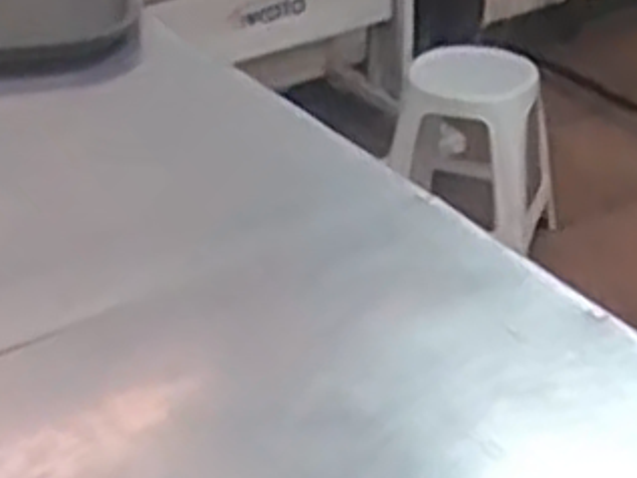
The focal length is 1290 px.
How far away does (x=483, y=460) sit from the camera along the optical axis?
2.075 ft

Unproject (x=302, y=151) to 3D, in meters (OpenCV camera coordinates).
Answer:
(-0.011, -0.062, 0.913)

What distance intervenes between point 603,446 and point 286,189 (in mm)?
322

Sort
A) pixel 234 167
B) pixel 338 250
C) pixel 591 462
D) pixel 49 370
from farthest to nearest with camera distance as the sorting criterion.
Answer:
1. pixel 234 167
2. pixel 338 250
3. pixel 49 370
4. pixel 591 462

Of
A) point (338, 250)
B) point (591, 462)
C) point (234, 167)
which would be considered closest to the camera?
point (591, 462)

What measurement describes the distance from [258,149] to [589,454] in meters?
0.379

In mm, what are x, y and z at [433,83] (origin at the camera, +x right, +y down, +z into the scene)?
(252, -346, 2894)

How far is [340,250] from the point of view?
0.817 m

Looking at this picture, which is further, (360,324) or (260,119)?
(260,119)

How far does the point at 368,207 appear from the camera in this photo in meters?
0.850

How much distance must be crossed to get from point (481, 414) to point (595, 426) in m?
0.054

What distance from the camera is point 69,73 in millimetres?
1041

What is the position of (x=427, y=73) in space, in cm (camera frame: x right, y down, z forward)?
(24.2, -37.2, 292.2)

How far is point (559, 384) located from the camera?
26.66 inches

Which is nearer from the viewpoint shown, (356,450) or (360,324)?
(356,450)

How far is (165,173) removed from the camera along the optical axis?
0.925 meters

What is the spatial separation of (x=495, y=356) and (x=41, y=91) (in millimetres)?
485

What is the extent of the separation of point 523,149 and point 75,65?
1.921m

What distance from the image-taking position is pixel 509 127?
112.66 inches

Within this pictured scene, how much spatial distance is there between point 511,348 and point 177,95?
395mm

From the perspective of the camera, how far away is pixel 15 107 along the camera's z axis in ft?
3.286

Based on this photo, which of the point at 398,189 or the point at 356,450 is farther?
the point at 398,189

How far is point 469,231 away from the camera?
0.796 m
